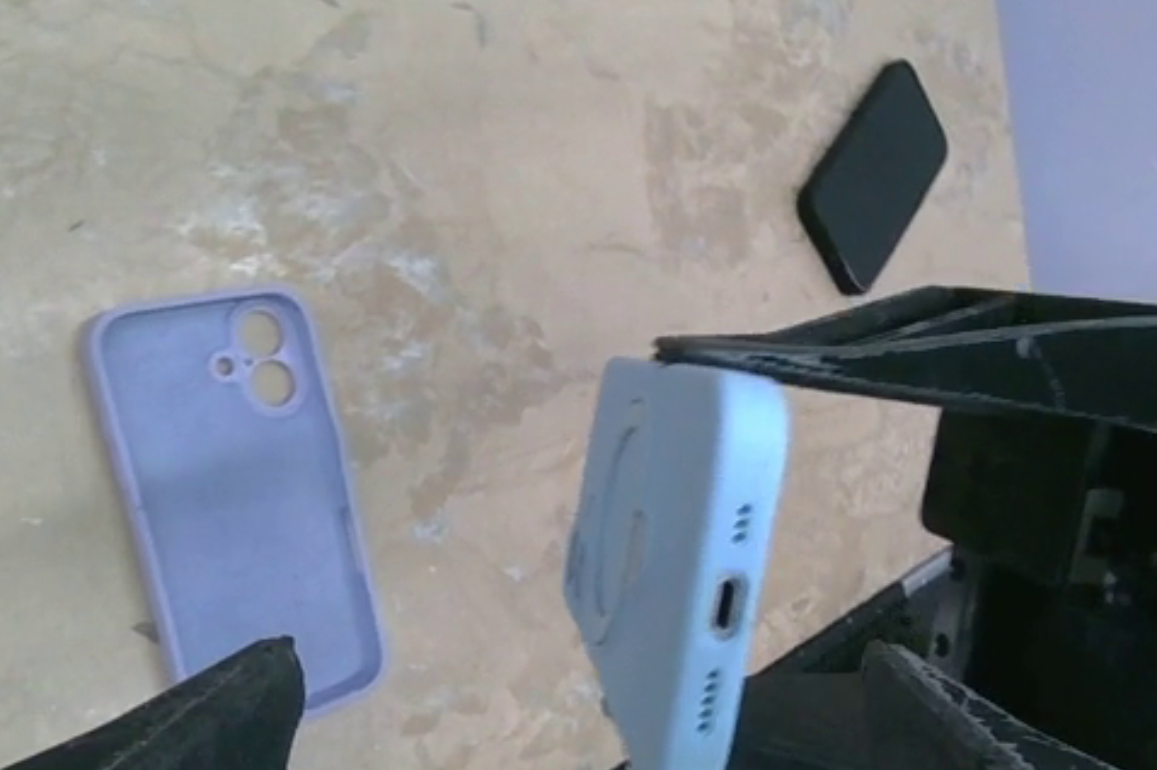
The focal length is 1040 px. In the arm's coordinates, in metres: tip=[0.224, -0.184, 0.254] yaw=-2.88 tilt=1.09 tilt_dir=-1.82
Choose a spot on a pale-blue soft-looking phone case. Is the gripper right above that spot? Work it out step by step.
Pale-blue soft-looking phone case: pixel (686, 454)
Spot straight below the gripper: (73, 582)
Error right in the image ≈ 0.027 m
Error up in the image ≈ 0.031 m
Image right, in the arm's axes = (cos(yaw), sin(yaw)) = (cos(-2.88), sin(-2.88)) = (-0.966, -0.259)
Image up, in the arm's axes = (-sin(yaw), cos(yaw)) = (0.259, -0.966)
Move = error right · image right + error up · image up = 0.027 · (-0.966, -0.259) + 0.031 · (0.259, -0.966) = (-0.018, -0.037) m
Target = tip + move = (0.224, -0.184) + (-0.018, -0.037) = (0.206, -0.221) m
Distance to move = √((-0.018)² + (-0.037)²) = 0.041 m
Lined up (within 0.02 m)? 0.041 ≥ 0.02, so no
